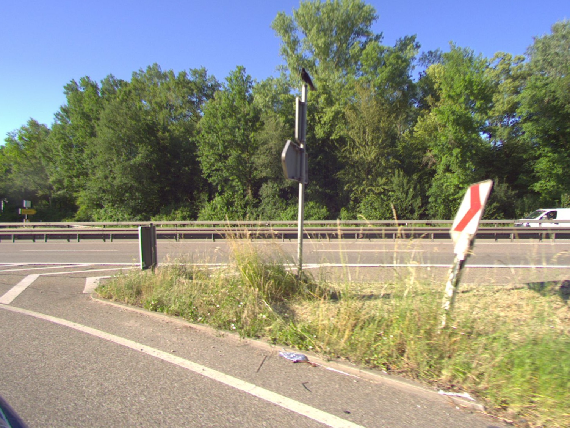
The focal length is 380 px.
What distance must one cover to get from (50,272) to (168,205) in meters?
40.7

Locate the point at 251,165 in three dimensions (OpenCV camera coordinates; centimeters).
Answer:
(-348, -483, 3916)

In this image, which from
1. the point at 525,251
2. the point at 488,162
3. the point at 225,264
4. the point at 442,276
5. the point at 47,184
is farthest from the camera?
the point at 47,184

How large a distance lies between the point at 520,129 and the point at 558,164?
862 cm

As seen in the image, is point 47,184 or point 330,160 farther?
point 47,184

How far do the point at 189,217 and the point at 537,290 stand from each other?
40587 millimetres

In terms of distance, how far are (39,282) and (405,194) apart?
1338 inches

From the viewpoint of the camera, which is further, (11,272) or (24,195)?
(24,195)

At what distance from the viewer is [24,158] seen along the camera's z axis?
207ft

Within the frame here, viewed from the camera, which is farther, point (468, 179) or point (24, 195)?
point (24, 195)

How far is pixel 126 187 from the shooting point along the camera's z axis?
145 ft

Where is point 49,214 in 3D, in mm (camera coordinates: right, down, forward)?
(-34181, 94, 56020)

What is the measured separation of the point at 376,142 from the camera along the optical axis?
136 feet

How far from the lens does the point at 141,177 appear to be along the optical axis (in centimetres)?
4304

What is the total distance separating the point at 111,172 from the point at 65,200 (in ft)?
74.4

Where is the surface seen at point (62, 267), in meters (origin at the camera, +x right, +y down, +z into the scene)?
(-6.35, 1.47, 10.96)

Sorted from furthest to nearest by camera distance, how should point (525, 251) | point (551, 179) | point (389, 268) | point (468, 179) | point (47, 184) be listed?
point (47, 184), point (551, 179), point (468, 179), point (525, 251), point (389, 268)

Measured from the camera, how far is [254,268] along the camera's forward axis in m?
10.3

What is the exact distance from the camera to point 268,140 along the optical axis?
39148 millimetres

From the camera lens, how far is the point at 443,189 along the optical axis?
4004 cm

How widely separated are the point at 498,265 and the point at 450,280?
259cm

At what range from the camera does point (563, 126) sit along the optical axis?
3788 cm

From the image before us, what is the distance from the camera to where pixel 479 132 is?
33442mm
